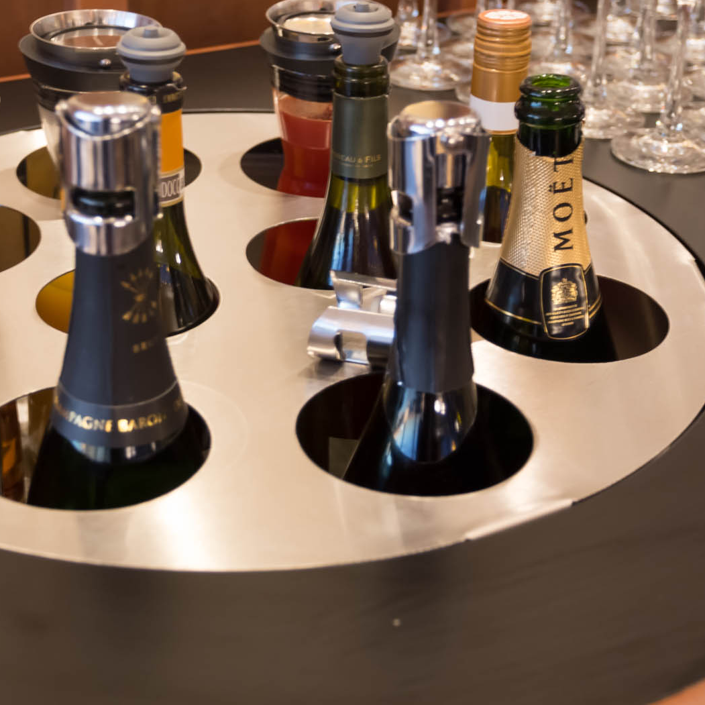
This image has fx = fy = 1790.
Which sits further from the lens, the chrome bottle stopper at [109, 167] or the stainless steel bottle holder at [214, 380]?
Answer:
The stainless steel bottle holder
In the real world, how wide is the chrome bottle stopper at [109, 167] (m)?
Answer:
~0.040 m
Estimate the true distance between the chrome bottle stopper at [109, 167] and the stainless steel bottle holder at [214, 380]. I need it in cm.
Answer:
~19.4 cm
